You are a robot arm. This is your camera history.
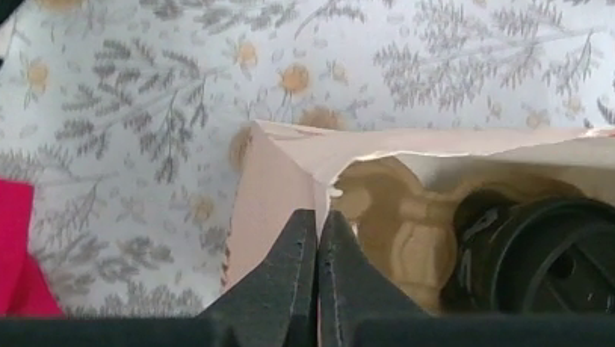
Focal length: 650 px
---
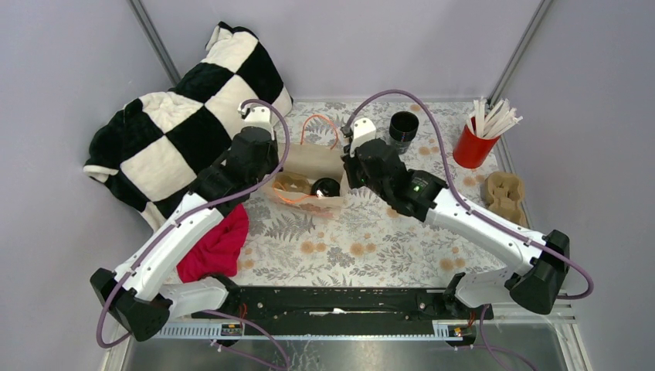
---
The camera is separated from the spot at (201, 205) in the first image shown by 42.1 cm.
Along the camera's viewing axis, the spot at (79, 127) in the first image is 42.8 cm out.
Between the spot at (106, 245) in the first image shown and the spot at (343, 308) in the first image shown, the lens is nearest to the spot at (343, 308) in the first image shown.
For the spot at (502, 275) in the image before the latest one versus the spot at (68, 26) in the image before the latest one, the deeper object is the spot at (68, 26) in the image before the latest one.
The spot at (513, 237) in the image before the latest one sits 29.0 cm from the camera.
